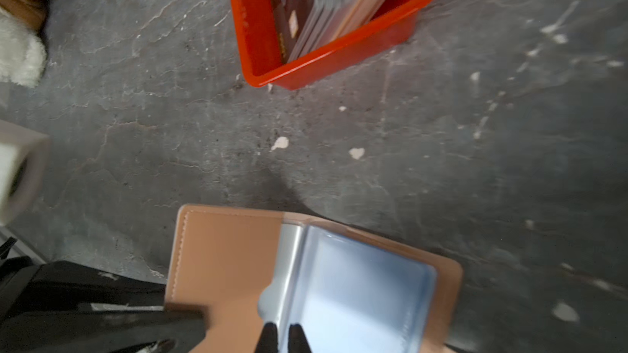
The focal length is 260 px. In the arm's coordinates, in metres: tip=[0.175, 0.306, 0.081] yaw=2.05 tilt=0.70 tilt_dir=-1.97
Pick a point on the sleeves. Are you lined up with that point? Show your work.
Sleeves: at (360, 315)
Going straight down, the gripper lands at: (332, 285)
Gap right in the image ≈ 0.015 m
Gap up in the image ≈ -0.014 m
Image right, in the arm's axes = (cos(yaw), sin(yaw)) = (cos(2.05), sin(2.05)) = (-0.461, 0.887)
Image up, in the arm's axes = (-sin(yaw), cos(yaw)) = (-0.887, -0.461)
Move = gap right * image right + gap up * image up = 0.015 * (-0.461, 0.887) + (-0.014) * (-0.887, -0.461) = (0.006, 0.020) m
Target = tip + move = (0.175, 0.306) + (0.006, 0.020) = (0.181, 0.326) m
Length of the move = sqrt(0.006^2 + 0.020^2) = 0.021 m
Lined up (within 0.02 m)? 0.021 >= 0.02, so no
